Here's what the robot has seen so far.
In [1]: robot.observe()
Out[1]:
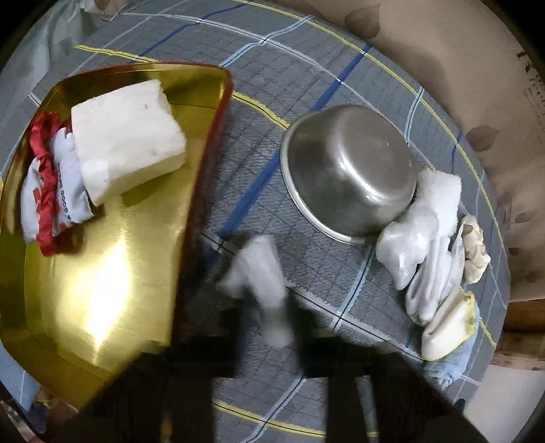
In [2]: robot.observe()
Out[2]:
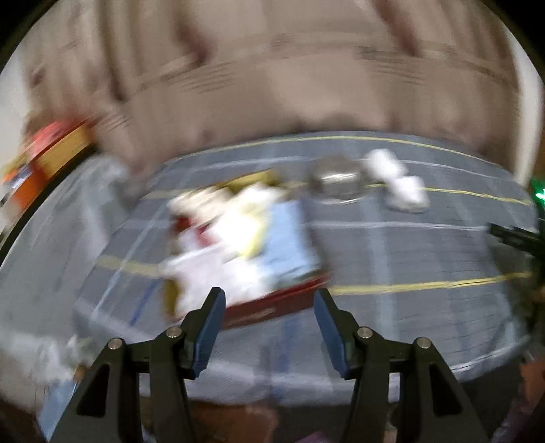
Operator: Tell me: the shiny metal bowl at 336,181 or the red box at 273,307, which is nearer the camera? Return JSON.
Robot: {"estimate": "red box"}
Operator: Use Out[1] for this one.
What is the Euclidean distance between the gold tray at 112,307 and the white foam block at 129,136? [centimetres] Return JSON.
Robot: {"estimate_cm": 11.4}
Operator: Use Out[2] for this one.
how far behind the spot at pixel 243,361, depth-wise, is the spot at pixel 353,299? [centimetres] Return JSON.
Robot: {"estimate_cm": 3.0}
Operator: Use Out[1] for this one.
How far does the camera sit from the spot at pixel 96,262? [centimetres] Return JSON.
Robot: {"estimate_cm": 11.2}
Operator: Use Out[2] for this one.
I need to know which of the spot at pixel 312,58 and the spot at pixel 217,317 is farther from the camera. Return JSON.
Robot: {"estimate": "spot at pixel 312,58"}
